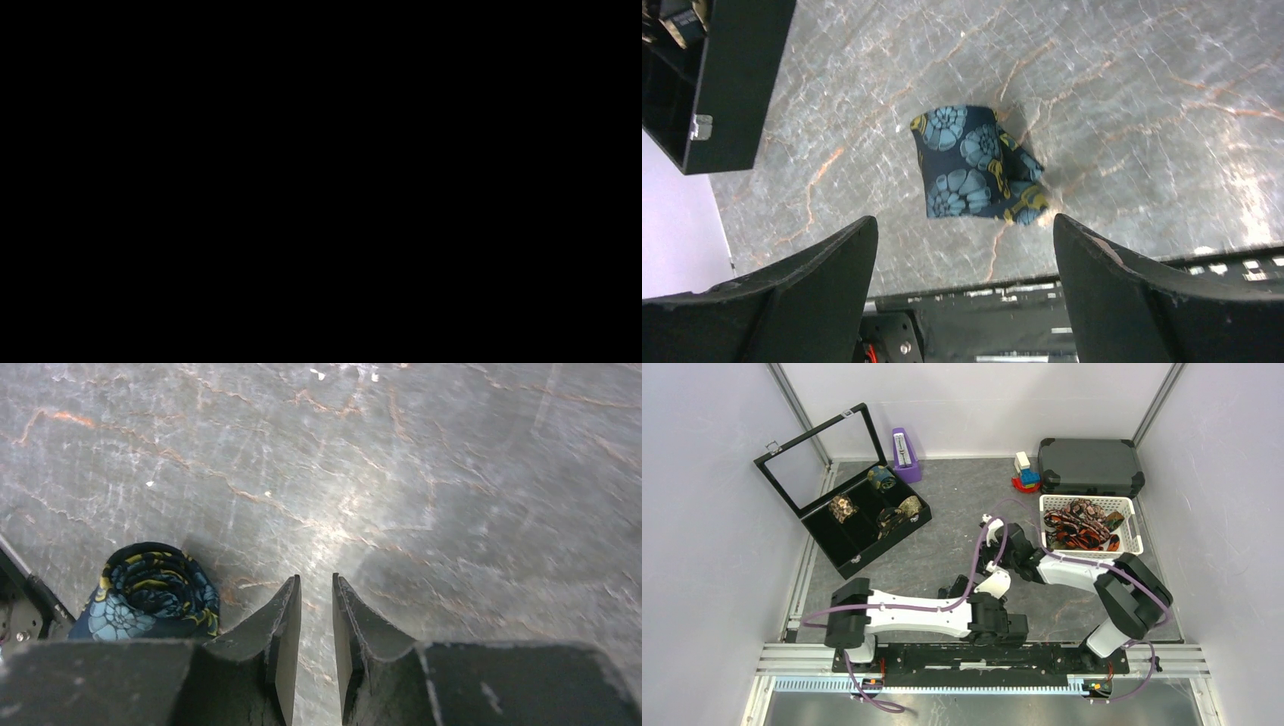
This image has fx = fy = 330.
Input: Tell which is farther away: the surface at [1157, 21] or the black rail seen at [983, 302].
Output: the black rail seen at [983, 302]
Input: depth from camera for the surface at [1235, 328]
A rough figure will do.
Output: 50 mm
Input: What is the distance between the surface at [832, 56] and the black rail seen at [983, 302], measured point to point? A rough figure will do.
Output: 292 mm
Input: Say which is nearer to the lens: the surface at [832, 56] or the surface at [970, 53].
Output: the surface at [970, 53]
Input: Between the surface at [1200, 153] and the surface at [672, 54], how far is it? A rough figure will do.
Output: 553 mm
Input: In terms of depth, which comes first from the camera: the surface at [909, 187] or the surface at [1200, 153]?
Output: the surface at [1200, 153]
